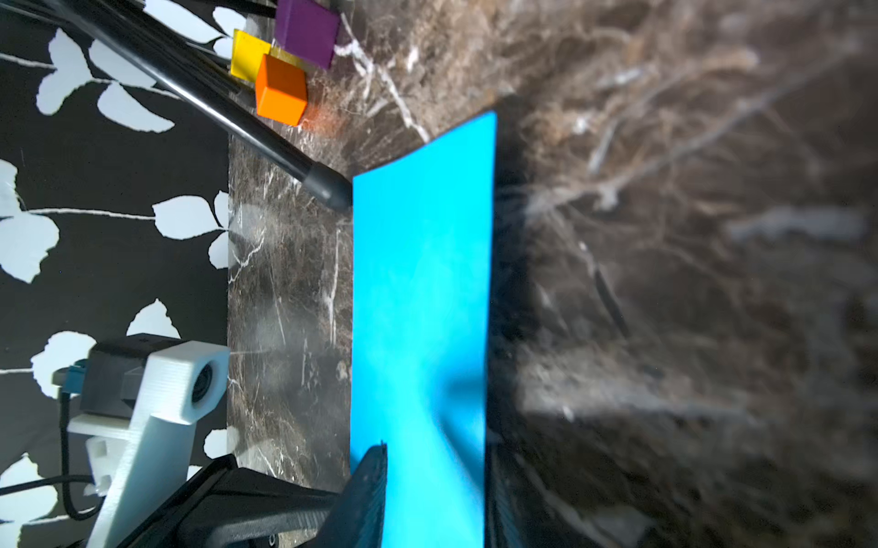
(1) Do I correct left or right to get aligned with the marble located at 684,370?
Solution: To bring the tool in line with the marble located at 684,370, nudge it right.
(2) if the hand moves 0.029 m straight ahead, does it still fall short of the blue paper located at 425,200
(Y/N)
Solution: Y
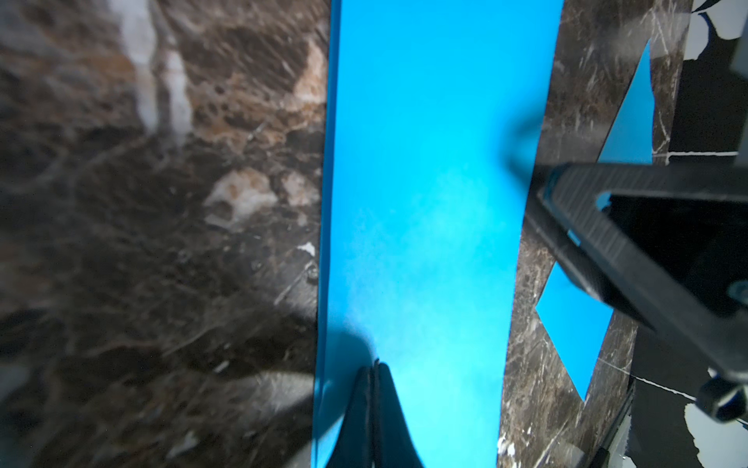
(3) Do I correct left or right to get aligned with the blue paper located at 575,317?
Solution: To bring the tool in line with the blue paper located at 575,317, nudge it right.
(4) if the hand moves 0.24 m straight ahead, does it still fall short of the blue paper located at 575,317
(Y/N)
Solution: N
